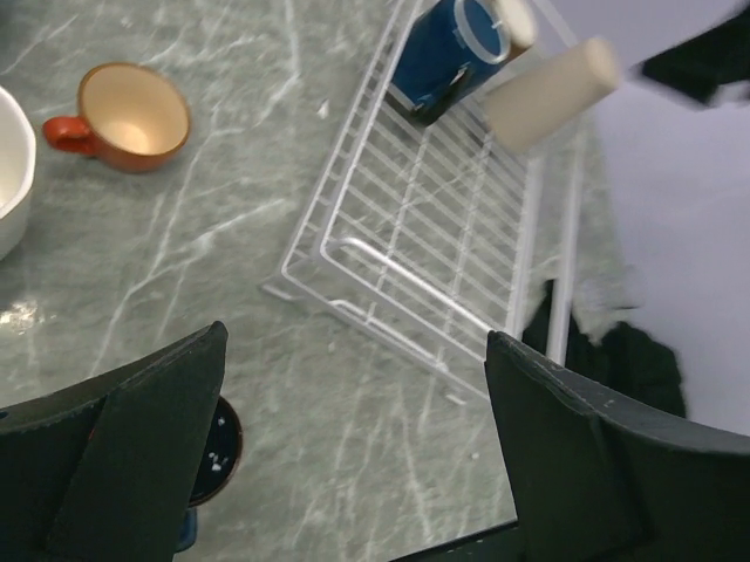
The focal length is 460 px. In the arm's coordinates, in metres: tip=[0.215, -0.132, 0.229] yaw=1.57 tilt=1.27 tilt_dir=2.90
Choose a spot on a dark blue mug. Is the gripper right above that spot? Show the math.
Dark blue mug: pixel (457, 47)
Where the gripper would land: (167, 382)
Gap right in the image ≈ 0.166 m
Gap up in the image ≈ 0.293 m
Image right, in the arm's axes = (cos(yaw), sin(yaw)) = (cos(1.57), sin(1.57)) = (0.001, 1.000)
Image up, in the arm's axes = (-sin(yaw), cos(yaw)) = (-1.000, 0.001)
Move = gap right × image right + gap up × image up = 0.166 × (0.001, 1.000) + 0.293 × (-1.000, 0.001) = (-0.293, 0.166) m
New position = tip + move = (0.215, -0.132) + (-0.293, 0.166) = (-0.078, 0.034) m
Distance to move = √((-0.293)² + 0.166²) = 0.337 m
Lined up (within 0.02 m)? 0.337 ≥ 0.02, so no
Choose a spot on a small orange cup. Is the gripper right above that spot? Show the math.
Small orange cup: pixel (131, 123)
Where the gripper would land: (167, 382)
Gap right in the image ≈ -0.057 m
Gap up in the image ≈ 0.157 m
Image right, in the arm's axes = (cos(yaw), sin(yaw)) = (cos(1.57), sin(1.57)) = (0.001, 1.000)
Image up, in the arm's axes = (-sin(yaw), cos(yaw)) = (-1.000, 0.001)
Move = gap right × image right + gap up × image up = -0.057 × (0.001, 1.000) + 0.157 × (-1.000, 0.001) = (-0.157, -0.057) m
New position = tip + move = (0.215, -0.132) + (-0.157, -0.057) = (0.058, -0.189) m
Distance to move = √((-0.157)² + (-0.057)²) = 0.167 m
Lined up (within 0.02 m)? 0.167 ≥ 0.02, so no
